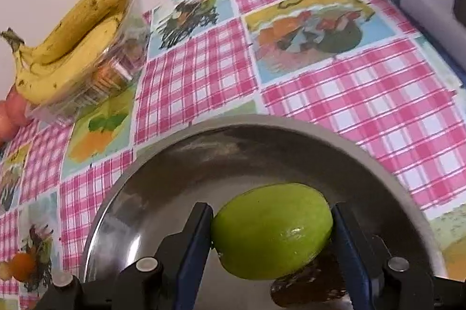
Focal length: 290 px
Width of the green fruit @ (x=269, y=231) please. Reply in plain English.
The green fruit @ (x=269, y=231) is roughly 0.048 m across.
